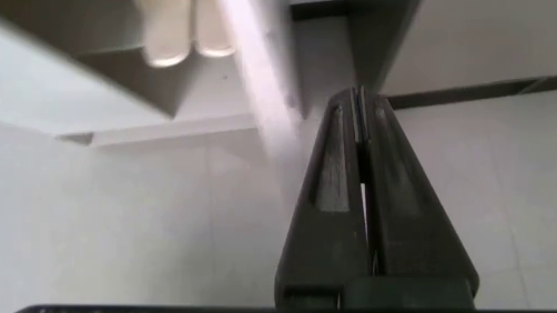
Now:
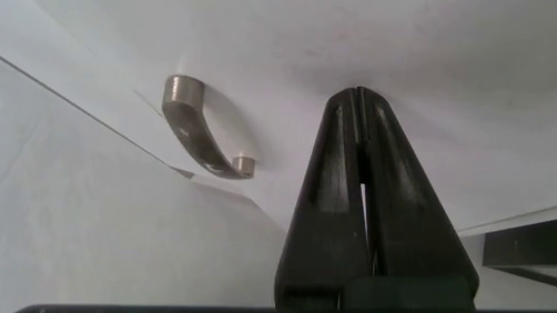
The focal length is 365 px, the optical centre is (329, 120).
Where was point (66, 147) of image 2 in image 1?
out of view
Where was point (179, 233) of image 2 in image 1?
[100, 194]
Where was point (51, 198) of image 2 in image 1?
out of view
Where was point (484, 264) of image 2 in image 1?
hidden
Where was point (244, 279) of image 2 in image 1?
[173, 208]
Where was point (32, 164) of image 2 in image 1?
out of view
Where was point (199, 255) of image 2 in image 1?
[126, 205]
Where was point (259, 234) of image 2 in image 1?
[172, 169]
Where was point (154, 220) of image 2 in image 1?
[73, 192]
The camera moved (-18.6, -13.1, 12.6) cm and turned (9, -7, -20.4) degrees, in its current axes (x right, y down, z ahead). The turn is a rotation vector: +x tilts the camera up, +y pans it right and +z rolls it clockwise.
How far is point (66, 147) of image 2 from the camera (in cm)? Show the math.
Match in image 1: out of view, so can't triangulate
Depth ≈ 91.6 cm
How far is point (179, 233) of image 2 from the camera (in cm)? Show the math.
Match in image 1: (100, 194)
Lens distortion: small
Without the rotation = (100, 194) rotated by (-9, 7, 20.4) degrees = (132, 173)
Shift in y = 173 − 233 = -60 px
Pixels from centre = 173 − 120 = 53 px
Depth = (focal length × move down − pixels from centre × move ahead) ÷ shift = (365 × (-13.1) − 53 × 12.6) ÷ (-60) = (-4781.5 − 667.8) ÷ (-60) = -5449.3 ÷ (-60) = 90.8 cm
